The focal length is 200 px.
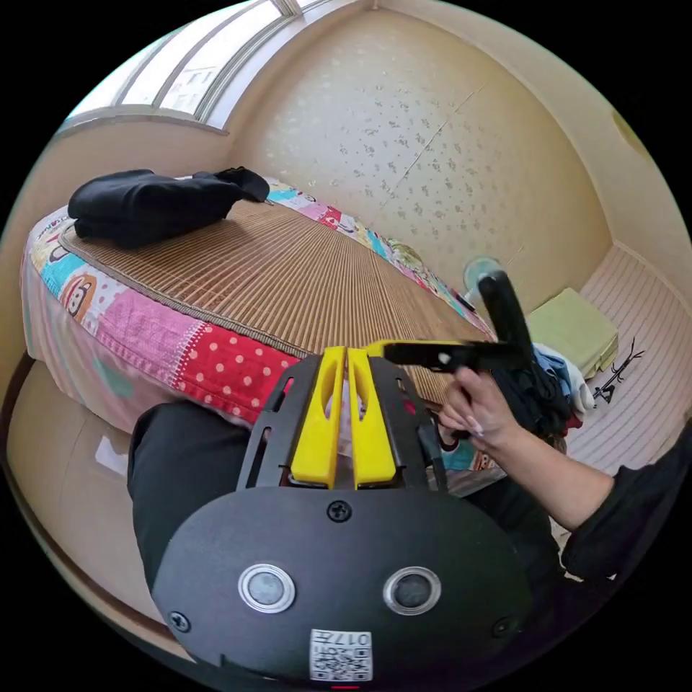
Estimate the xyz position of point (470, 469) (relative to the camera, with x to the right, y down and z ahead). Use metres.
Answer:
(0.259, 0.246, 0.343)

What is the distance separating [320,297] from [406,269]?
1.129 meters

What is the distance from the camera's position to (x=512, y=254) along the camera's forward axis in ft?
5.333

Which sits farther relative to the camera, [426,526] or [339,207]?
[339,207]

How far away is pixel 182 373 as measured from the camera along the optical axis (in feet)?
0.578

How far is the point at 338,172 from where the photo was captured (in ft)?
4.387

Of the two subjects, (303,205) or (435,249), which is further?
(435,249)

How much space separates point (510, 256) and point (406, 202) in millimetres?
1297

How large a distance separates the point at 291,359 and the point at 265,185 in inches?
38.82

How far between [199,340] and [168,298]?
0.087 metres

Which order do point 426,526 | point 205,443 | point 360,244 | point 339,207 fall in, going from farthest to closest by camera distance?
1. point 339,207
2. point 360,244
3. point 205,443
4. point 426,526

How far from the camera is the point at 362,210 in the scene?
61.22 inches

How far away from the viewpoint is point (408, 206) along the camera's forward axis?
149.7 centimetres

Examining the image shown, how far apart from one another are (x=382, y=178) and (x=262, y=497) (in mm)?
2041

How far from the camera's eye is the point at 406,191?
1.407m

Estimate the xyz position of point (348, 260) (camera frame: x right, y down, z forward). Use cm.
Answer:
(0.2, -33.2, 69.0)

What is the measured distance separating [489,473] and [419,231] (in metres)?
1.925

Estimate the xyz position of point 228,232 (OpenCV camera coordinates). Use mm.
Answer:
(-296, -298, 400)

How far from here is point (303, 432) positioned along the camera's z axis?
0.075 meters

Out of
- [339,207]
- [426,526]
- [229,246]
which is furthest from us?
[339,207]

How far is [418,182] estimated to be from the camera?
4.382ft

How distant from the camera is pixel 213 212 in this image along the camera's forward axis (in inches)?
14.09

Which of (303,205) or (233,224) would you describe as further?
(303,205)
